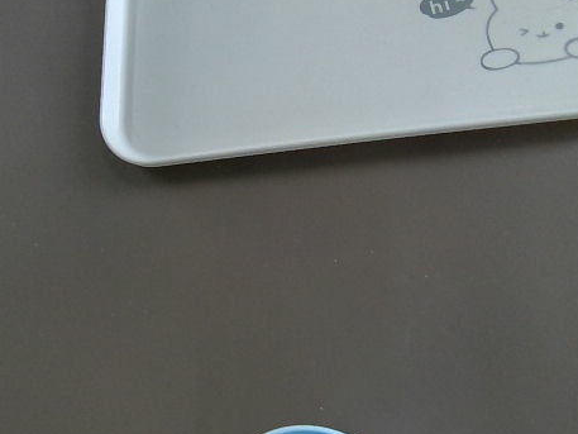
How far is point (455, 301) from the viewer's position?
28.8 centimetres

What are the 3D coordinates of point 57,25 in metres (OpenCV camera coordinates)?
(-0.153, -0.126, 0.389)

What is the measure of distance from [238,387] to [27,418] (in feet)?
0.408

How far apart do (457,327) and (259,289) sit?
4.01 inches

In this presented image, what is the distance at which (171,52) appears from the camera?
1.189 feet

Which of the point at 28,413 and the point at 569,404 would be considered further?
the point at 28,413

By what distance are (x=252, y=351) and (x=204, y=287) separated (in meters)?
0.044

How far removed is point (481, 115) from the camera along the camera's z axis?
30.8cm

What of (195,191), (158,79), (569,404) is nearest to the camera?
(569,404)

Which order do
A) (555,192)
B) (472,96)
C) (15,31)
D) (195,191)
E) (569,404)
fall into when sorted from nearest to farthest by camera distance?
(569,404), (555,192), (472,96), (195,191), (15,31)

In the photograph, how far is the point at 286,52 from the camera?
1.131ft

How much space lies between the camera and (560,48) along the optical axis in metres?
0.310

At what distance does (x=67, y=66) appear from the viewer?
1.242ft

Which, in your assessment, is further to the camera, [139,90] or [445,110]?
[139,90]

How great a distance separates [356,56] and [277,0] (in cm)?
6.3

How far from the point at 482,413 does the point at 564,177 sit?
0.399 ft

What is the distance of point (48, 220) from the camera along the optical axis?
350mm

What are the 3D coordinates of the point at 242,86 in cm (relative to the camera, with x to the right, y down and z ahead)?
(-2.7, -7.6, 34.5)

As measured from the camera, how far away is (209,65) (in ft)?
1.161

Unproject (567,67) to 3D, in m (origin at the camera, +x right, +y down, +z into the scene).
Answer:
(0.142, -0.076, 0.306)

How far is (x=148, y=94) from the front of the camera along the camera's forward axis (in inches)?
14.08

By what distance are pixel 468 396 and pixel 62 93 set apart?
0.979 ft

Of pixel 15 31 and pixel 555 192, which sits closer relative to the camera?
pixel 555 192
